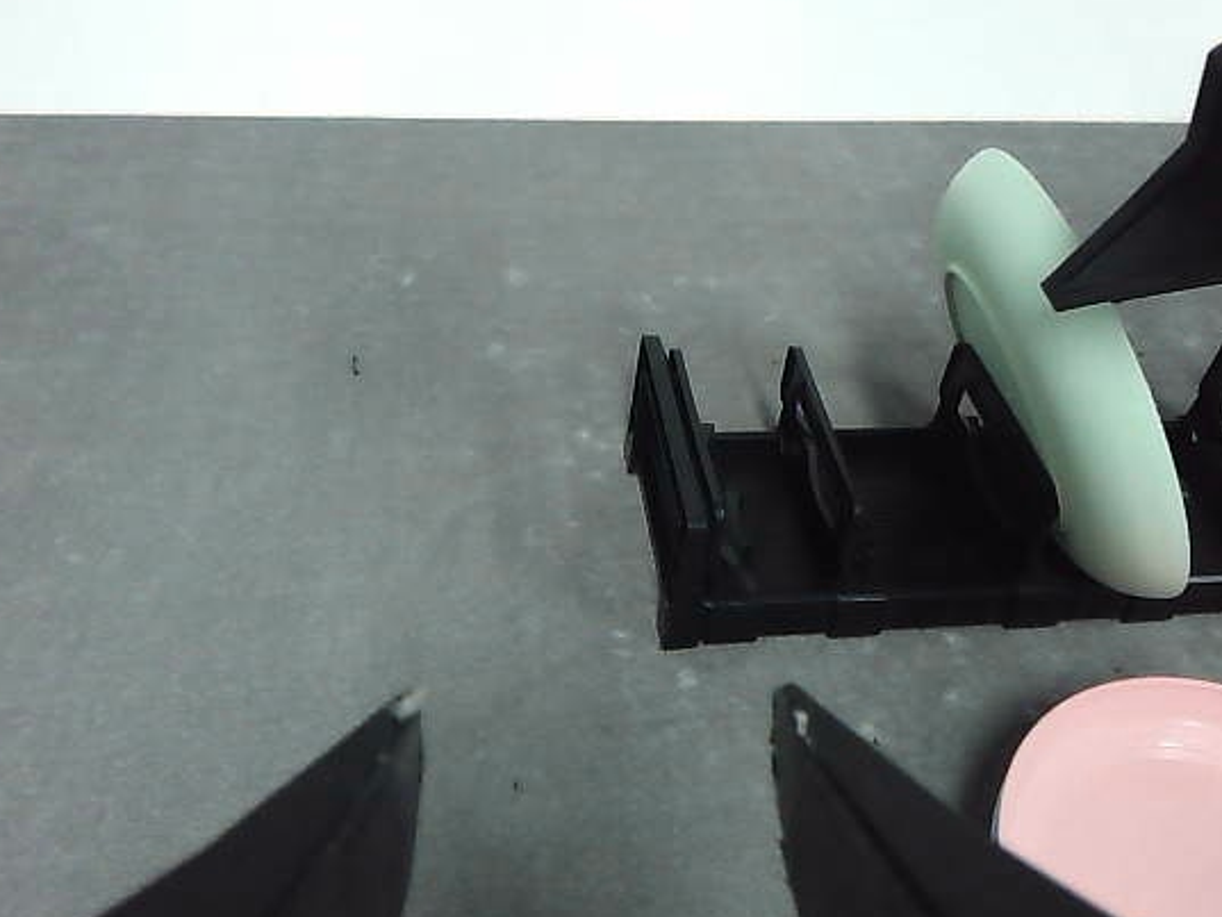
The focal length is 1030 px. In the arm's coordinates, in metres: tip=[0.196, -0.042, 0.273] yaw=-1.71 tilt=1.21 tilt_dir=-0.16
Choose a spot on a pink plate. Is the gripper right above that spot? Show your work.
Pink plate: at (1157, 792)
Going straight down, the gripper lands: below the image
Offset right in the image: about 0.232 m
Offset up in the image: about 0.149 m
Image right, in the arm's axes = (cos(yaw), sin(yaw)) = (cos(-1.71), sin(-1.71)) = (-0.139, -0.990)
Image up, in the arm's axes = (-sin(yaw), cos(yaw)) = (0.990, -0.139)
Move = offset right * image right + offset up * image up = 0.232 * (-0.139, -0.990) + 0.149 * (0.990, -0.139) = (0.115, -0.250) m
New position = tip + move = (0.196, -0.042) + (0.115, -0.250) = (0.311, -0.292) m
Length of the move = sqrt(0.115^2 + (-0.250)^2) = 0.275 m
Lined up (within 0.02 m)? 0.275 >= 0.02, so no
